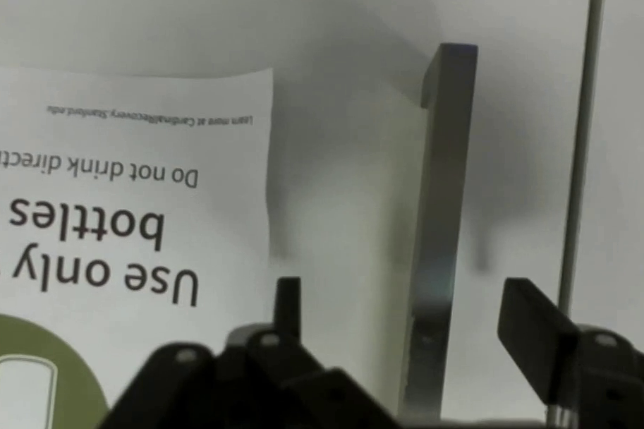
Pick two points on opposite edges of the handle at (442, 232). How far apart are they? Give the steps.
True size ≈ 1.3 cm
Endpoints: (417, 230), (458, 234)
Size in the image = √((458 - 417)² + (234 - 230)²) = 41 px
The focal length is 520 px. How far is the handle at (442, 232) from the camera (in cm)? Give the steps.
Distance from the camera = focal length × true size / size in the image = 520 × 1.3 / 41 = 16.5 cm
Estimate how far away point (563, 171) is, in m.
0.191
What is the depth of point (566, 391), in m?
0.124
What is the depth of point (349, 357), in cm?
19.0
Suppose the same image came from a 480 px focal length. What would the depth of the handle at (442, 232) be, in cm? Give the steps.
Distance from the camera = focal length × true size / size in the image = 480 × 1.3 / 41 = 15.2 cm
